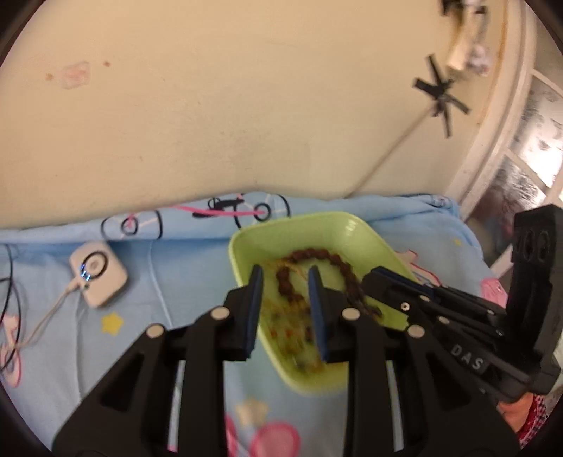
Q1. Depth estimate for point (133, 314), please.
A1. Its depth is about 16.5 cm.

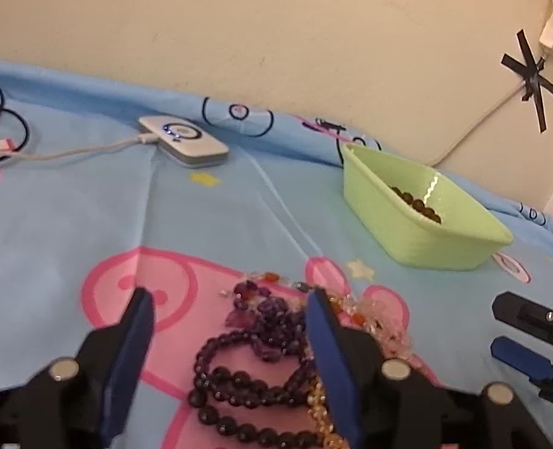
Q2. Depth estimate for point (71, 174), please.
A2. Its depth is about 25.5 cm.

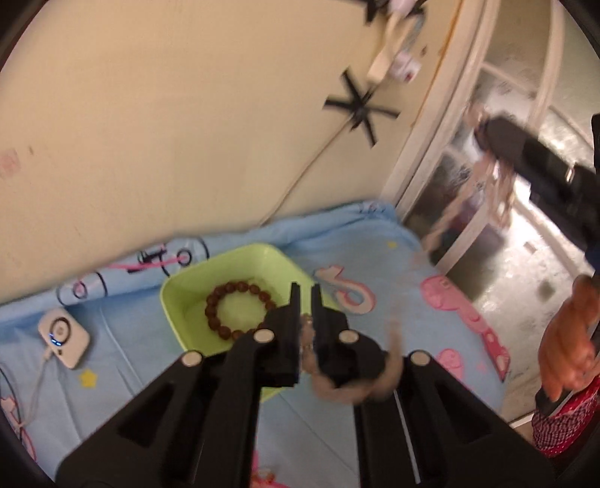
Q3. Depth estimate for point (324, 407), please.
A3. Its depth is about 21.8 cm.

